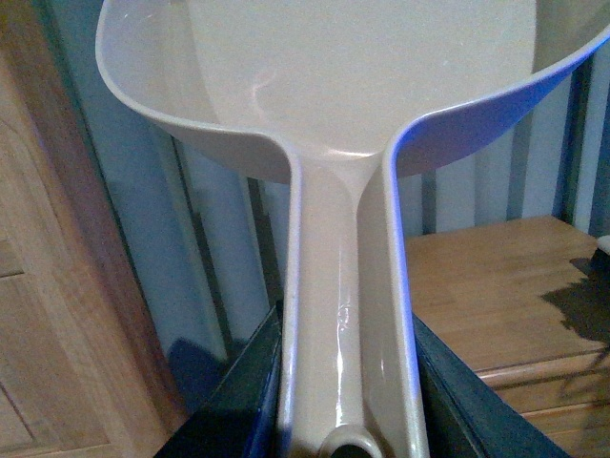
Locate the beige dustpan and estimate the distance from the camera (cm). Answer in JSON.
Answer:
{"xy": [323, 86], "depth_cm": 18.4}

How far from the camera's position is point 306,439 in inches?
2.93

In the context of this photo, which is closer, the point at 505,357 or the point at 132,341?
the point at 132,341

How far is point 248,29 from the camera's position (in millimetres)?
197

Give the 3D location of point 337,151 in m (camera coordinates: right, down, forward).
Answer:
(0.015, -0.038, 0.172)

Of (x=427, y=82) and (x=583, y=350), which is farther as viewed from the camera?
(x=583, y=350)

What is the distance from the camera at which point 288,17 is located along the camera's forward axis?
0.633ft

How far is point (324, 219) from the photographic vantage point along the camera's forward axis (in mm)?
103

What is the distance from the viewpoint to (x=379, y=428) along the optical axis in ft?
0.24

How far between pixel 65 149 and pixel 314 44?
25.1 centimetres

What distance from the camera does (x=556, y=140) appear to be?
0.76 metres

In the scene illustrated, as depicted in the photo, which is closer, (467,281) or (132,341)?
(132,341)

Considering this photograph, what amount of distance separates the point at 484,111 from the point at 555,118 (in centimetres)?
81.4

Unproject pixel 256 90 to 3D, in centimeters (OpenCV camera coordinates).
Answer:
(-2.4, -7.3, 19.1)

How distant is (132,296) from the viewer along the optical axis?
0.41 meters

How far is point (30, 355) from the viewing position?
383 mm

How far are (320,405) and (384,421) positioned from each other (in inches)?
0.54

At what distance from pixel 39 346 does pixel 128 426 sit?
0.414 feet
